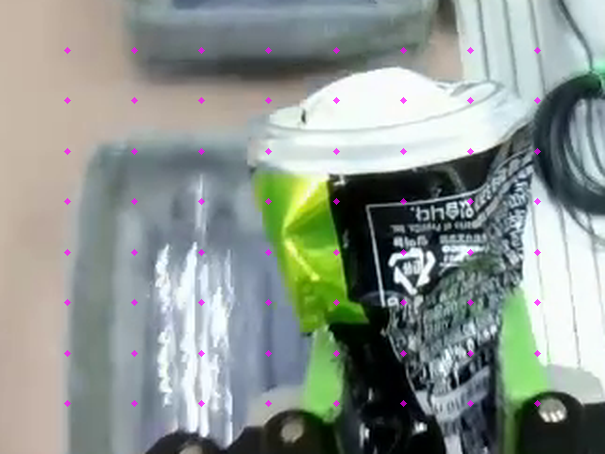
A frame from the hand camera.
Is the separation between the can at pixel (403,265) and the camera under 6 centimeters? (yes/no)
No
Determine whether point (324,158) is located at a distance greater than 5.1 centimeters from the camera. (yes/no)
Yes
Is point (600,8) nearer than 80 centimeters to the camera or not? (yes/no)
Yes
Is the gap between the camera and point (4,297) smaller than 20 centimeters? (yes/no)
No
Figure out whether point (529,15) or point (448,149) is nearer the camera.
point (448,149)
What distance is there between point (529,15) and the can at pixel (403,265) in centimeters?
64.9
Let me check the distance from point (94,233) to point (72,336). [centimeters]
6.6
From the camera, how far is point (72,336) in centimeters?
35.1
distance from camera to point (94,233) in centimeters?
38.7
